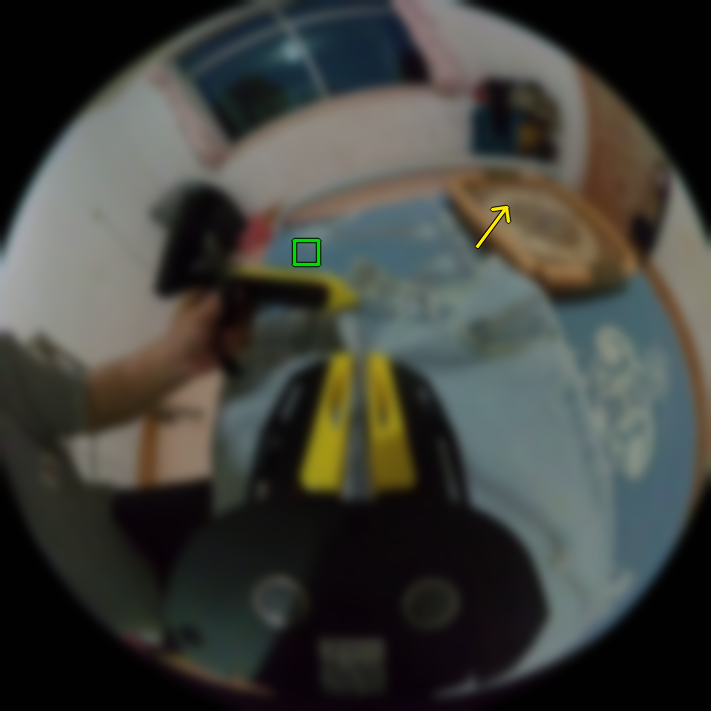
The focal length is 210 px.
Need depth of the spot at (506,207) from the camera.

15 in

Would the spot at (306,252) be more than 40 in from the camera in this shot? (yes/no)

No

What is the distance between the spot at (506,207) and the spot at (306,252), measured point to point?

23 in

